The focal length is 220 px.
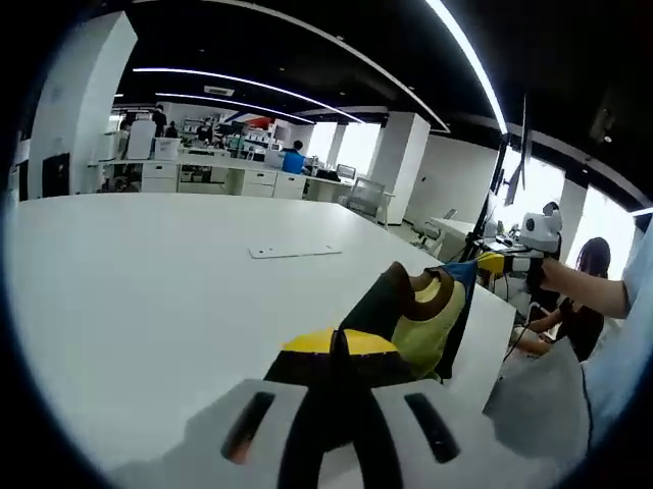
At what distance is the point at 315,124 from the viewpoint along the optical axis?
557.9cm

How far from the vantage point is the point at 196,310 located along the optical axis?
300 mm

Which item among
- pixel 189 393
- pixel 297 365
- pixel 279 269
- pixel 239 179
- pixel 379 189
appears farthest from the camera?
pixel 379 189

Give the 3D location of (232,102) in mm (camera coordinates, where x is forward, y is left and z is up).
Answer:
(4535, 2884, 3807)

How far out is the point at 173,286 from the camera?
12.87 inches

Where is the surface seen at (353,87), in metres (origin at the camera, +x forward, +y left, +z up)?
(3.503, -0.342, 3.057)

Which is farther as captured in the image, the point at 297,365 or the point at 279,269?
the point at 279,269

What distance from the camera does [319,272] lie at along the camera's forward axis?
536 millimetres

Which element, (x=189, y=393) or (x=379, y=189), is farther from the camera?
(x=379, y=189)

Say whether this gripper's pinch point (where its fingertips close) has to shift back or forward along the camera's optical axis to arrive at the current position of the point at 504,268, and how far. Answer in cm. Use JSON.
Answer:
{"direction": "forward", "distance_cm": 13.9}

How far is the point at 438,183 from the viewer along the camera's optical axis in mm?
4566

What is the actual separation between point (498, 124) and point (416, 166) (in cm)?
210.5

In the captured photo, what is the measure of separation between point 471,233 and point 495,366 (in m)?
0.80

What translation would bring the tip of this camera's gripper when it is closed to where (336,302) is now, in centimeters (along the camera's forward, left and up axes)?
(31.5, -0.2, -8.0)

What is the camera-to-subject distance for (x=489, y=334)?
1.382 ft

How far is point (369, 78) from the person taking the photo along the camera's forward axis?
3.00m

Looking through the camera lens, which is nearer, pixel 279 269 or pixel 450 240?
pixel 279 269

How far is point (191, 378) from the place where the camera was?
0.614 ft

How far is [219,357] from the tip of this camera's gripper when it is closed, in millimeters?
229

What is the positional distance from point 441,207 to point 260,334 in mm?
5042

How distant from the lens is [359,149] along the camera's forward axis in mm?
5476

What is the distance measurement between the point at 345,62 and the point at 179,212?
346.5 centimetres

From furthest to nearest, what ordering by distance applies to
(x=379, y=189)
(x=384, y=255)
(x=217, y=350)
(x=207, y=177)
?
(x=207, y=177) → (x=379, y=189) → (x=384, y=255) → (x=217, y=350)

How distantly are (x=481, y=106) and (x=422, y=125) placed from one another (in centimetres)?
157.2

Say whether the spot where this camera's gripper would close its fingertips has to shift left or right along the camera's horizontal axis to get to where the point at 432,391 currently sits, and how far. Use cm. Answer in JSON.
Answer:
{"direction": "right", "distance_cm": 3.4}

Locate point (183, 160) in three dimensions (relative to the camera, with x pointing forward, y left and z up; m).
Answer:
(1.802, 1.684, 0.874)

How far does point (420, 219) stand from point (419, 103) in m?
2.72
